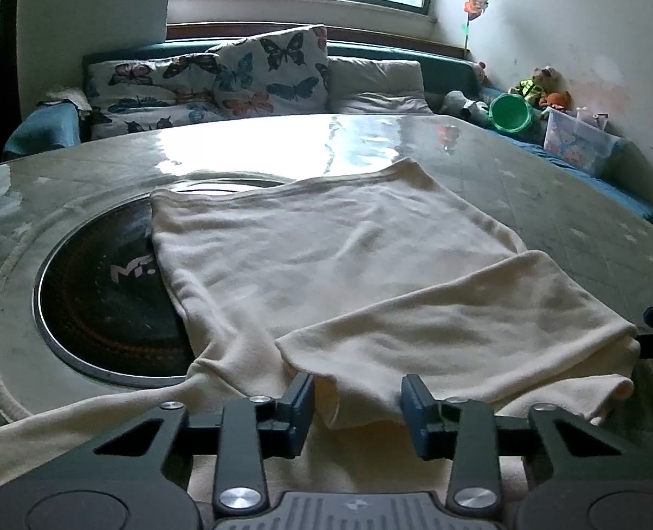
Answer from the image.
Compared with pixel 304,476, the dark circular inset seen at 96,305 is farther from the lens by 9.1 centimetres.
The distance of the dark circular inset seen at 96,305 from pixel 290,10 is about 273.9 centimetres.
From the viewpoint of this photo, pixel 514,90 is 213.3 centimetres away.
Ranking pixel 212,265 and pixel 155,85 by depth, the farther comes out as pixel 155,85.
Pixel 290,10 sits 233.9 centimetres from the camera.
